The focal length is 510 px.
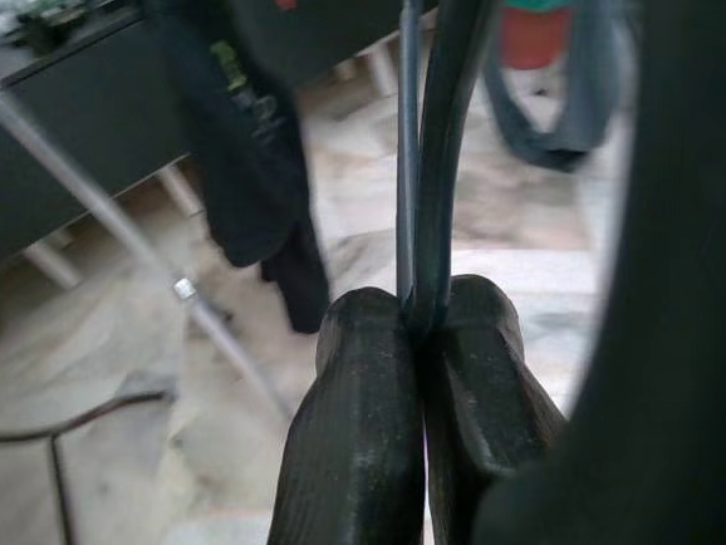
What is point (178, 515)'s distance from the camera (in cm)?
91.9

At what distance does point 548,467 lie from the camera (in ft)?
0.199

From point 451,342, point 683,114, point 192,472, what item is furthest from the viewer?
point 192,472

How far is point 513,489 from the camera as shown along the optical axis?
0.062 metres

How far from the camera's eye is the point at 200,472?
0.971 meters

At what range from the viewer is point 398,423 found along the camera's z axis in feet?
0.203

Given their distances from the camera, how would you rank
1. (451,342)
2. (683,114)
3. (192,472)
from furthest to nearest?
(192,472) > (451,342) > (683,114)

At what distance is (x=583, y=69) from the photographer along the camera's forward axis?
945mm

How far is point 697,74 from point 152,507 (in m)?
1.100

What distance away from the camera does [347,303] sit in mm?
81

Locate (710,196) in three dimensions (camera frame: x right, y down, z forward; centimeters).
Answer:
(3.3, -0.7, 4.7)

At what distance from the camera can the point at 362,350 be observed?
6.9 centimetres

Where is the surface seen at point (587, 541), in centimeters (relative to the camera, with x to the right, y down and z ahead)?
(2.5, 3.0, 5.5)

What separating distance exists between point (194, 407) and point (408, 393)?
3.702 ft

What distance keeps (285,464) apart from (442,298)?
0.111 feet

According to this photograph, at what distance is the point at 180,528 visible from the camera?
902 mm

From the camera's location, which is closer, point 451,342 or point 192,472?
point 451,342

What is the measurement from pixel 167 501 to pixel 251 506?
180 mm

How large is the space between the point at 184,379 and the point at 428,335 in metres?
1.184

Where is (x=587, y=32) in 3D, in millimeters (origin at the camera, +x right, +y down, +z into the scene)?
(396, -426, 891)

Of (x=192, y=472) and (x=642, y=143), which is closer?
(x=642, y=143)
